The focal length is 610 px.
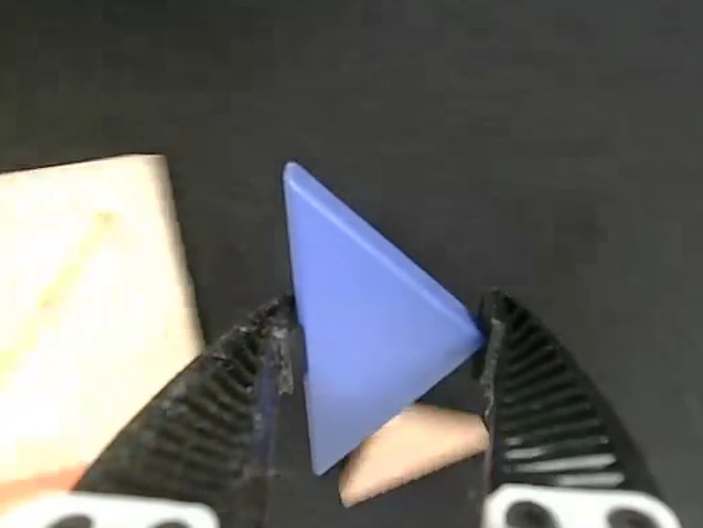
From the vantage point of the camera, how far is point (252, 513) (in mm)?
85

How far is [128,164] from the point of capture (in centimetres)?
14.1

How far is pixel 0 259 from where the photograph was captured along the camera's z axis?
0.14 meters

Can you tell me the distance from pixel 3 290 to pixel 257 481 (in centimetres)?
9.5

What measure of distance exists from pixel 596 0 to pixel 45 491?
198mm

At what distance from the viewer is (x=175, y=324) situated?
0.525ft

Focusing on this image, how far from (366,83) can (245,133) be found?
32mm

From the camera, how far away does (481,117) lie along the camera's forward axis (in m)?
0.15

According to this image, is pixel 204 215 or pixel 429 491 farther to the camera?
pixel 429 491

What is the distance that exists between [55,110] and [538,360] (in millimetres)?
116

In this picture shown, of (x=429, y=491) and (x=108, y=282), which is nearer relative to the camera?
(x=108, y=282)

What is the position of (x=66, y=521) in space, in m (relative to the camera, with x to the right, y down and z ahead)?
(-0.034, 0.031, 0.077)

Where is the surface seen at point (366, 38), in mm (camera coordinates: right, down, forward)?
(3, -54, 143)

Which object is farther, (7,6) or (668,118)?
(668,118)

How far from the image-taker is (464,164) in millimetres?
160

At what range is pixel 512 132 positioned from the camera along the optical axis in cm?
15.8

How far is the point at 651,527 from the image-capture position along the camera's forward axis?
0.246 feet

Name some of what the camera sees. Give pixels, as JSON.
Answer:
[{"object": "violet-blue triangle", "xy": [362, 311]}]
